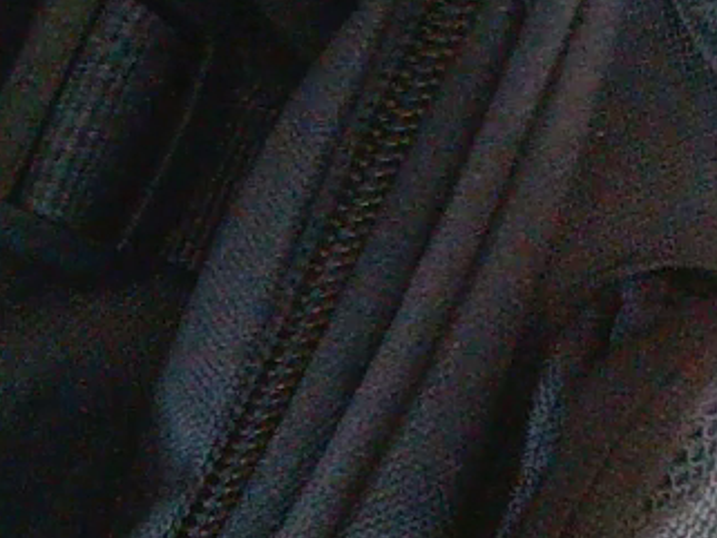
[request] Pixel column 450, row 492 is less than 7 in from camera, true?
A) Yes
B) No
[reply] A) Yes
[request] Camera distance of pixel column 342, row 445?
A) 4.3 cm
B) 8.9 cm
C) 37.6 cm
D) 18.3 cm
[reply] B) 8.9 cm
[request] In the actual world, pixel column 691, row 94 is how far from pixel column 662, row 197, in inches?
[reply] 0.6 in.
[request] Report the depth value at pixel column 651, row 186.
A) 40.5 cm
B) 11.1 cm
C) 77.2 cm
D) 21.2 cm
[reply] B) 11.1 cm
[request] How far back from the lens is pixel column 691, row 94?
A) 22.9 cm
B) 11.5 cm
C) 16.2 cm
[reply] B) 11.5 cm
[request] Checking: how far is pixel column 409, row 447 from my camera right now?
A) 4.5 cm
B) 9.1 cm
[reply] B) 9.1 cm
